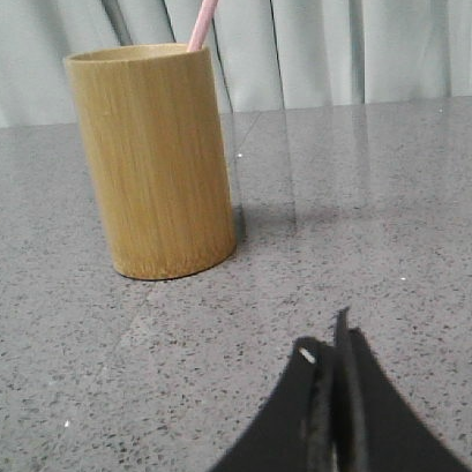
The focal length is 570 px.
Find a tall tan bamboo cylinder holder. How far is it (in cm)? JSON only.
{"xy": [158, 159], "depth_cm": 31.9}
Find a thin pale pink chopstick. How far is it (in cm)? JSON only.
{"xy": [209, 6], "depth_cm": 31.9}
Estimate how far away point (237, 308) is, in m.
0.311
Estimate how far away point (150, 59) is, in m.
0.300
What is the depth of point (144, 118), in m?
0.309
